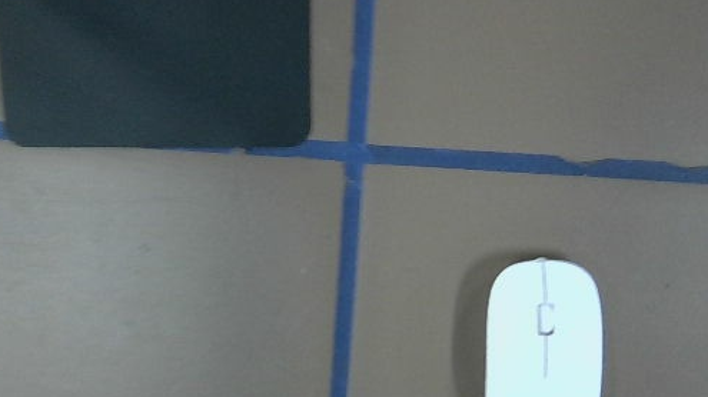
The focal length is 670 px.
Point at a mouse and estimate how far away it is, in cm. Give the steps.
Position in the image: (544, 317)
Opposite edges: (487, 357), (603, 361)
Apparent size = √((603 − 487)² + (361 − 357)²) = 116 px
Physical size ≈ 5.9 cm
Distance = focal length × physical size ÷ apparent size = 670 × 5.9 ÷ 116 = 34.1 cm
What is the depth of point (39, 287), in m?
0.37
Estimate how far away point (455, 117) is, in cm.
33.7
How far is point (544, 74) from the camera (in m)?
0.33
